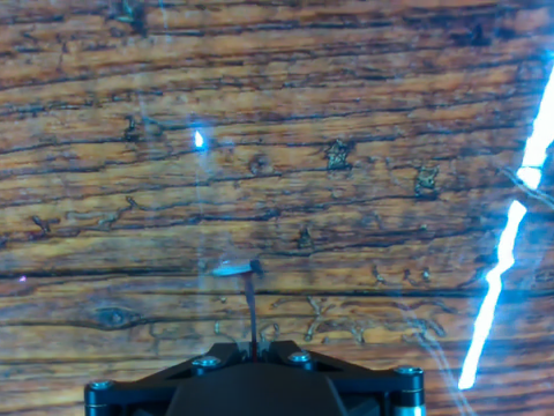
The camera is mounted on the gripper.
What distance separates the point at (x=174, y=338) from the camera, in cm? 46.6 centimeters
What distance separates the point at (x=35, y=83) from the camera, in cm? 34.7 centimeters
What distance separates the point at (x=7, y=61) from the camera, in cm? 33.9 centimeters
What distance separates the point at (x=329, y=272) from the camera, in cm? 45.2 centimeters
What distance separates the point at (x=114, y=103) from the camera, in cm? 36.1 centimeters
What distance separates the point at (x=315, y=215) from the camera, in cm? 42.4 centimeters
